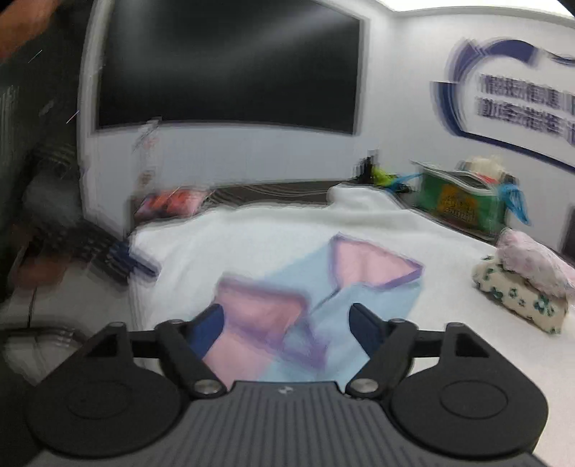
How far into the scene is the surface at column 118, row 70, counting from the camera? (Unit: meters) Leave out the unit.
1.302
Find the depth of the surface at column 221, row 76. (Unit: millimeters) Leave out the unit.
1691
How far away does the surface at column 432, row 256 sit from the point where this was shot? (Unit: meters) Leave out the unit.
0.417
